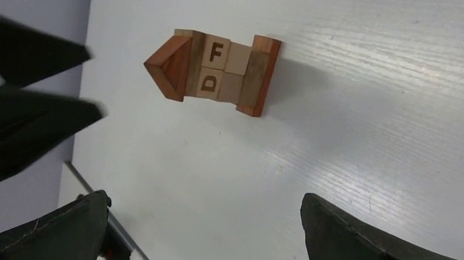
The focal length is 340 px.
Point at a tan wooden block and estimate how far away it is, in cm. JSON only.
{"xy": [217, 46], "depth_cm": 32.2}
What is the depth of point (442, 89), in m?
0.263
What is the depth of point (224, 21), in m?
0.439
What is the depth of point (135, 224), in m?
0.643
